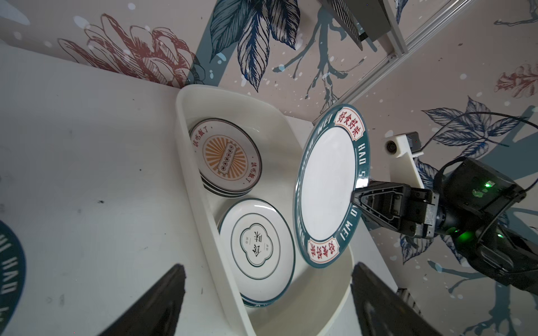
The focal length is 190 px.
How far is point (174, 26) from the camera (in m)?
0.379
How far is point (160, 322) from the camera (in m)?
0.077
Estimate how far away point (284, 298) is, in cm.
38.2
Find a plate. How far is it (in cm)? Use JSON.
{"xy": [335, 163], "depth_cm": 23.6}
